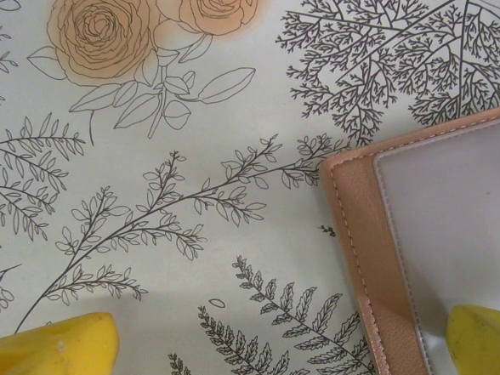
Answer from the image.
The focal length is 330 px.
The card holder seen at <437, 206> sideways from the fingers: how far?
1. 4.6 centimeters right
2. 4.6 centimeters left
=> 1
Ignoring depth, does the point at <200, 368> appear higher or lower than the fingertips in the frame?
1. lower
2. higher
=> 1
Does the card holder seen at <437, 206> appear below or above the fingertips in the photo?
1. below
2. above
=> 2
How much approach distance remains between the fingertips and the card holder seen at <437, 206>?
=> 1.8 centimeters.
